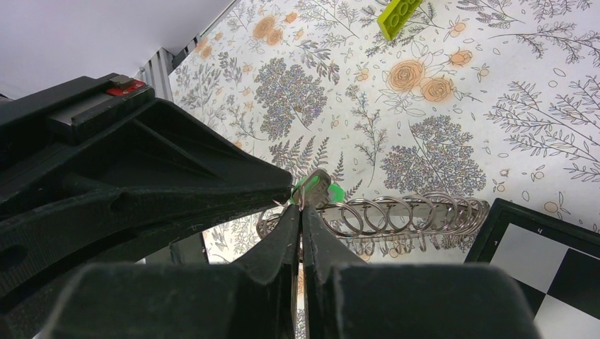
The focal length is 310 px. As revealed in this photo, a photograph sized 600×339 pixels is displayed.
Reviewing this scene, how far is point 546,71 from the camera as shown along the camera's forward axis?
0.26 metres

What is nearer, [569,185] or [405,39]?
[569,185]

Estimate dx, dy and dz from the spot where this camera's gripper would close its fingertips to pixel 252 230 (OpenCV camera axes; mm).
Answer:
(-62, 54, 236)

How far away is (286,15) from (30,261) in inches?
19.06

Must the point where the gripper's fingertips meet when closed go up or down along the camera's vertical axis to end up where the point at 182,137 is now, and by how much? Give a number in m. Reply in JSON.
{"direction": "up", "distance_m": 0.037}

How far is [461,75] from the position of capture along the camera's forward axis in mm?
303

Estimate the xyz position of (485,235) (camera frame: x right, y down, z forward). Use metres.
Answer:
(0.141, 0.049, 0.235)

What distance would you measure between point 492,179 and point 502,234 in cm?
5.3

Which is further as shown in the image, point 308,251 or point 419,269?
point 308,251

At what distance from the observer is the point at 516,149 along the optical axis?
25.8cm

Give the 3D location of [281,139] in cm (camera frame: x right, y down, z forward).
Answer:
(-2.9, -4.4, 40.7)

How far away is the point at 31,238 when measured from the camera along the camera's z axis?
87mm

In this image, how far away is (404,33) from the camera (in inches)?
13.95

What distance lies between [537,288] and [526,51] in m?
0.21

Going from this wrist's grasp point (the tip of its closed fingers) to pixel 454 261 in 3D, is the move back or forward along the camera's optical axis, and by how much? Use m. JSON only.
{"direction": "forward", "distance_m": 0.108}

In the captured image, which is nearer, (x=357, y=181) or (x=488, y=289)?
(x=488, y=289)

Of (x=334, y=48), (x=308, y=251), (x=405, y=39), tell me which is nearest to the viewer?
(x=308, y=251)

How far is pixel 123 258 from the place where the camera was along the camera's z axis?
12.2 cm

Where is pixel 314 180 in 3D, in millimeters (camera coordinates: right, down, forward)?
(6, 4, 165)

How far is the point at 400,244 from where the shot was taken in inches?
11.18

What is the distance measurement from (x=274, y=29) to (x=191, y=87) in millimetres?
197

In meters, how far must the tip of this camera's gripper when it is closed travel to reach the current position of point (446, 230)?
0.17

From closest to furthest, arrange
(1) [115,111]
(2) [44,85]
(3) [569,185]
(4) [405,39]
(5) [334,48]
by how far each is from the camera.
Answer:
(1) [115,111], (3) [569,185], (4) [405,39], (5) [334,48], (2) [44,85]

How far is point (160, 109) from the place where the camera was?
15.1 cm

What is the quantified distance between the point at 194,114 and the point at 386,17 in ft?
1.16

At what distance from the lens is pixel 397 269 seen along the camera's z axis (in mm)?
33

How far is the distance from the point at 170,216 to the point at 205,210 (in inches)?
0.58
